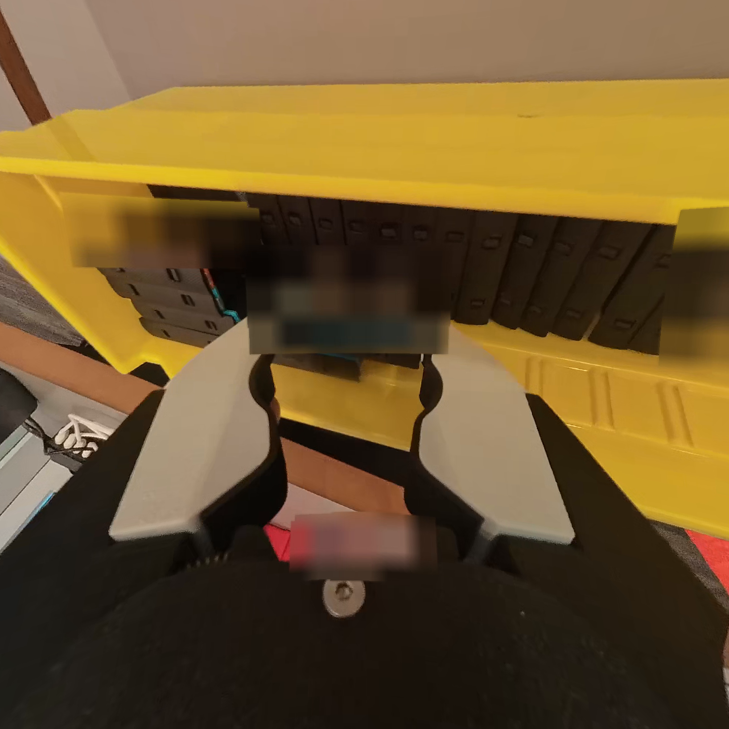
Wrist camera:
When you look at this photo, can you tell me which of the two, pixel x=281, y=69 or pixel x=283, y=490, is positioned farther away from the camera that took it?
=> pixel x=281, y=69
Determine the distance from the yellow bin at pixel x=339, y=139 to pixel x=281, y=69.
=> about 96 millimetres
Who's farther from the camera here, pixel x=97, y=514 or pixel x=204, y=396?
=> pixel x=204, y=396
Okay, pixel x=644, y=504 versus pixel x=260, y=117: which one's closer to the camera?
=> pixel x=260, y=117
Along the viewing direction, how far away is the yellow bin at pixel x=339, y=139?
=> about 80 millimetres
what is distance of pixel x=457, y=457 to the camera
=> about 76 millimetres
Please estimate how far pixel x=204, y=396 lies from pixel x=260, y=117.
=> about 81 millimetres
